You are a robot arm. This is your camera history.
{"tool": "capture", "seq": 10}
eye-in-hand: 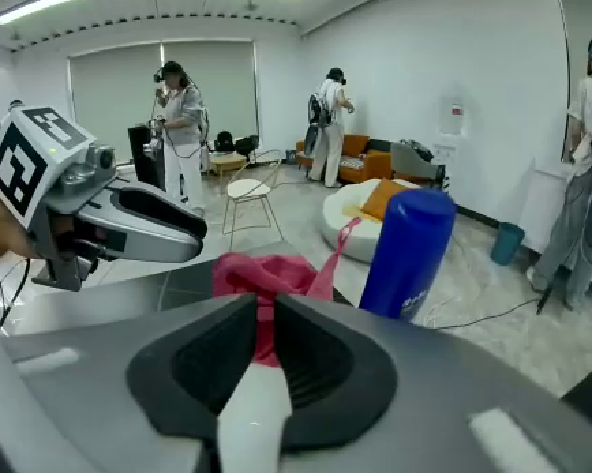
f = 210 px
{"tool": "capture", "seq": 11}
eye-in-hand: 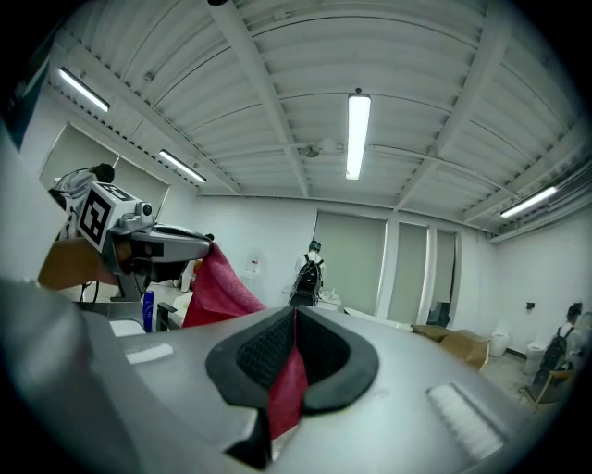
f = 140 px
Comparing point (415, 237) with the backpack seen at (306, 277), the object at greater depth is point (415, 237).
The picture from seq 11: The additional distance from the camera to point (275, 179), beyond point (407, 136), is 5 feet.
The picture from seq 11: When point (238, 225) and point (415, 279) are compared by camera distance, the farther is point (238, 225).
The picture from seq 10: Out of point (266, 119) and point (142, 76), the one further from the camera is point (266, 119).
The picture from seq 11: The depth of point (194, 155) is 6 feet.
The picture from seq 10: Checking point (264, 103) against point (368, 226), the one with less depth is point (368, 226).
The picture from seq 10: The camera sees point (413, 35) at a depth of 5 feet.
